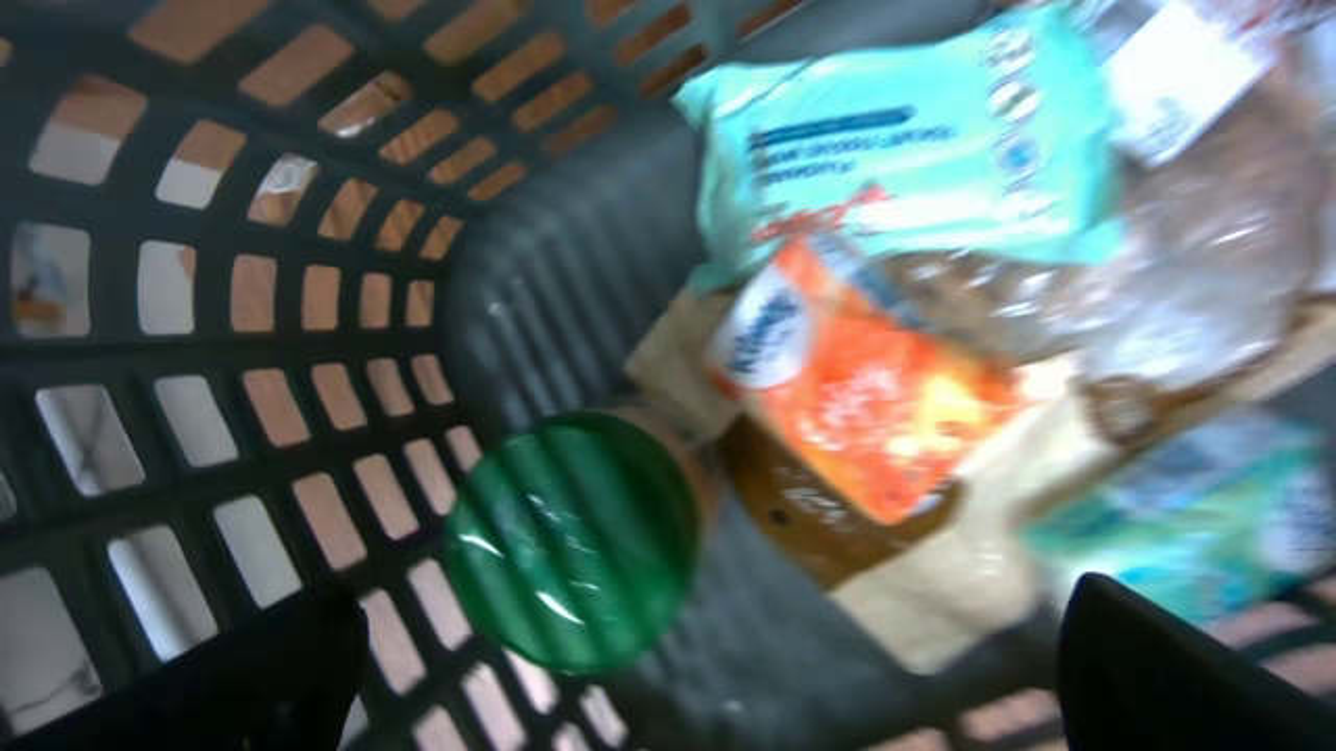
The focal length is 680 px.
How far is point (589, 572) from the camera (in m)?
0.172
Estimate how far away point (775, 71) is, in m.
0.212
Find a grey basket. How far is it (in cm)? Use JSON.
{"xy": [249, 397], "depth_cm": 17.0}
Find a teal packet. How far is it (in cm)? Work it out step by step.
Position in the image: (898, 136)
Endpoints: (704, 160), (1112, 131)
Span in pixels = √((1112 - 704)² + (160 - 131)²) = 409 px
True span ≈ 11.9 cm
Depth = focal length × true span / span in pixels = 680 × 11.9 / 409 = 19.8 cm
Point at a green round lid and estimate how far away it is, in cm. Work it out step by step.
Position in the image: (575, 537)
Endpoints: (517, 654), (631, 426)
Span in pixels = √((631 - 517)² + (654 - 426)²) = 255 px
True span ≈ 6.7 cm
Depth = focal length × true span / span in pixels = 680 × 6.7 / 255 = 17.9 cm
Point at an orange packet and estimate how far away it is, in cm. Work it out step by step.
Position in the image: (867, 397)
Endpoints: (752, 282), (956, 460)
Span in pixels = √((956 - 752)² + (460 - 282)²) = 271 px
True span ≈ 7.2 cm
Depth = focal length × true span / span in pixels = 680 × 7.2 / 271 = 18.1 cm
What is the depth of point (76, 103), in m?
0.125
